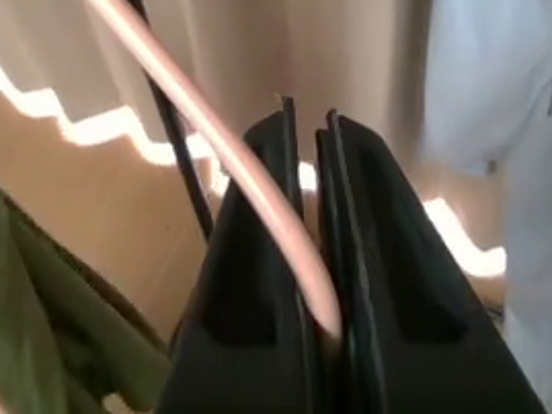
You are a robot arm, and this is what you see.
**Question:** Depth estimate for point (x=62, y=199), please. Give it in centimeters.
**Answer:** 131.0 centimeters, roughly.

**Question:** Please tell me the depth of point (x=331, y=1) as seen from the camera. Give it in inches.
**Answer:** I'd say 29.3 inches.

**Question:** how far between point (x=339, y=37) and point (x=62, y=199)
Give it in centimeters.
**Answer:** Roughly 75.3 centimeters.

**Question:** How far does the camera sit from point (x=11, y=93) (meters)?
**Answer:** Estimated at 1.308 meters.

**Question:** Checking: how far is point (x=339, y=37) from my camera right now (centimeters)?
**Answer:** I'd estimate 77.5 centimeters.

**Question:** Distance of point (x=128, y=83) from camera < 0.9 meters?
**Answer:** No.

